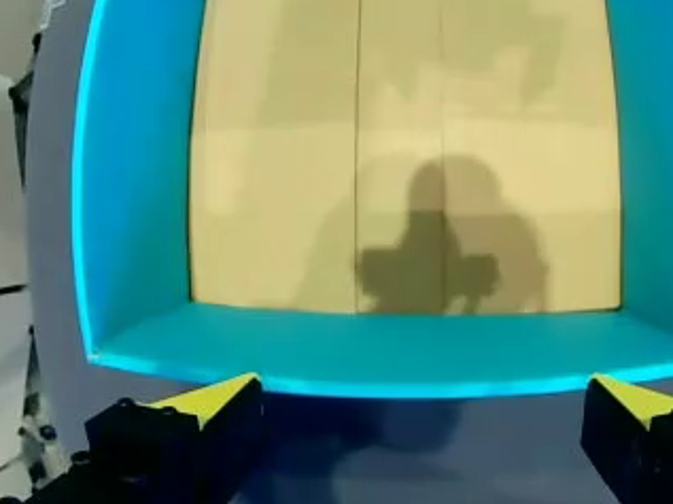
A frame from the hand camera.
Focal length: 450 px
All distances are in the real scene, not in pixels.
Input: Let me check the distance from pixel (306, 139) to pixel (311, 456).
Output: 0.270 m
Input: What distance separates pixel (514, 175) from the camera?
Output: 0.316 m
Input: Say which is more distant from the camera: pixel (311, 456) or pixel (533, 177).
Output: pixel (311, 456)
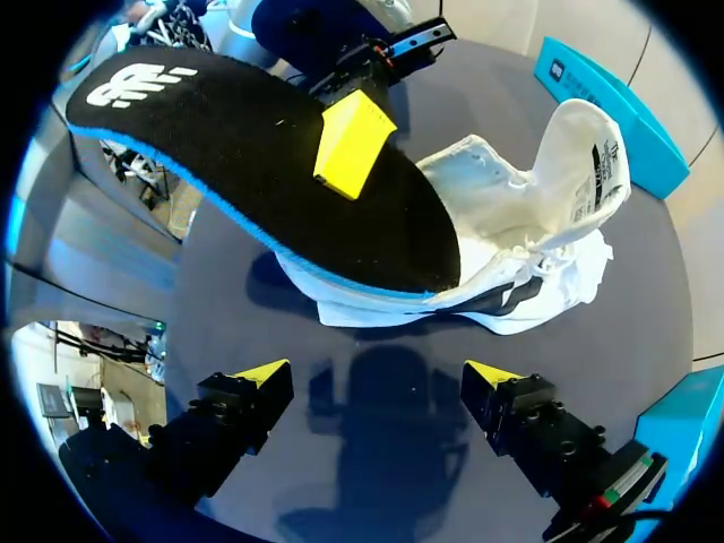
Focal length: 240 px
Input: Let me check the distance from pixel (233, 373) to pixel (293, 161).
Output: 0.216 m
Input: What distance separates pixel (233, 373) from the camera?
Output: 0.193 m
Input: Say which is more distant from the camera: pixel (401, 110) or pixel (293, 161).
Output: pixel (401, 110)
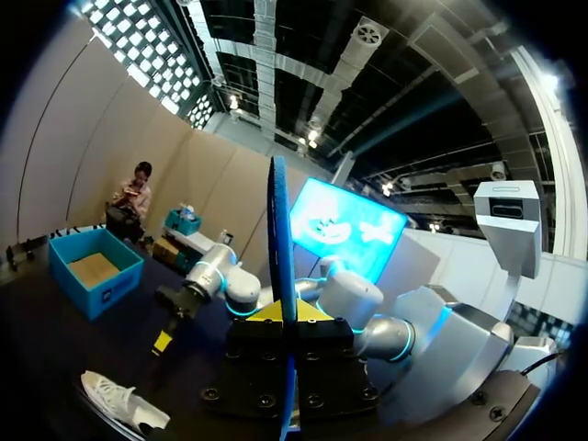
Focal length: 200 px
Input: Let me check the distance from pixel (350, 107) to pixel (196, 269).
Output: 5.716 m
Input: What distance separates pixel (350, 107) from the camera?
Output: 4.624 m
Input: Say which is more distant from the camera: pixel (196, 269) or pixel (214, 213).
Output: pixel (214, 213)
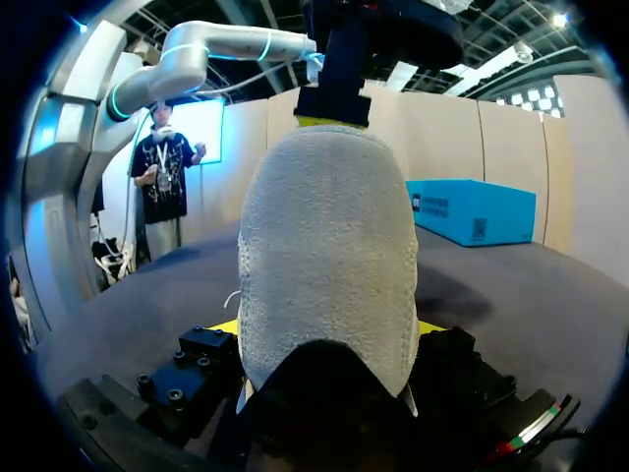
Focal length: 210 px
Input: Let me check the distance from pixel (191, 321) to pixel (304, 314).
Output: 0.163 m
Input: What distance separates pixel (304, 314) from the camera?
Output: 0.060 m
Input: Say which is more distant from the camera: pixel (184, 115) or pixel (191, 321).
Output: pixel (184, 115)
